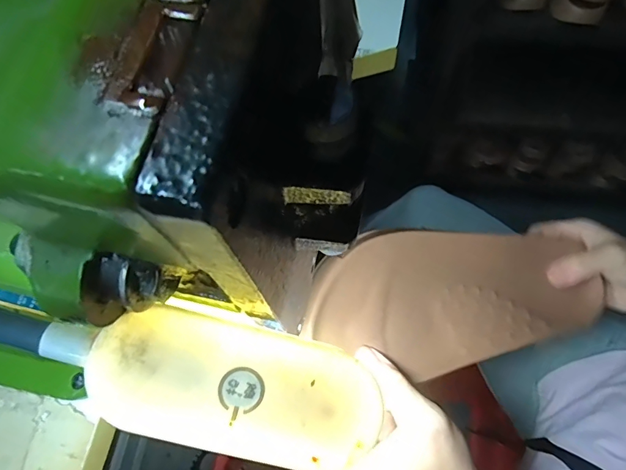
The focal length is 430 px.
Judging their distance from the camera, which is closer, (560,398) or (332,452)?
(332,452)

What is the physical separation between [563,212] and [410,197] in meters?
0.690

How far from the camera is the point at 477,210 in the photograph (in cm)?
62.4

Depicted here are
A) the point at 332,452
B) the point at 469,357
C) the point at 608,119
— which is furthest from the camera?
the point at 608,119

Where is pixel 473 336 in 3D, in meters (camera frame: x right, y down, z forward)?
(0.115, 0.073, 0.306)

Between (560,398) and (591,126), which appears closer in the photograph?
(560,398)

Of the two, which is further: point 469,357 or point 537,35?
point 537,35

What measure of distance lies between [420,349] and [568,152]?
85.6 cm

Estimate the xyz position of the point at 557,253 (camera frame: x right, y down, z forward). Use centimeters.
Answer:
(21.0, 1.6, 36.9)

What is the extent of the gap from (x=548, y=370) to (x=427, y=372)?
29.1 cm

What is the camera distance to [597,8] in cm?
65.4

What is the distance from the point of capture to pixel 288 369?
11.9 cm

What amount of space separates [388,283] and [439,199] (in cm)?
37.1

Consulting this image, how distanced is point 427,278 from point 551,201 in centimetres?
96.4

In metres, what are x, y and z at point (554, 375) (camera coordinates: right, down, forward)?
(0.271, 0.158, 0.481)

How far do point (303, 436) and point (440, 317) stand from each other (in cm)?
20.9

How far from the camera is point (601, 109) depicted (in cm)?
82.5

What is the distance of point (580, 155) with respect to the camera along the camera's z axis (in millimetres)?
946

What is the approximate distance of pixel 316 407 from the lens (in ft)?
0.390

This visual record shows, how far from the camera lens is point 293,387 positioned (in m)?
0.119

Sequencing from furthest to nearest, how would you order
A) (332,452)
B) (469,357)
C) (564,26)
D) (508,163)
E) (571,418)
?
(508,163)
(564,26)
(571,418)
(469,357)
(332,452)

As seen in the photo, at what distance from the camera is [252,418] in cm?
11.5

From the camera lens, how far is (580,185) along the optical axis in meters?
1.039
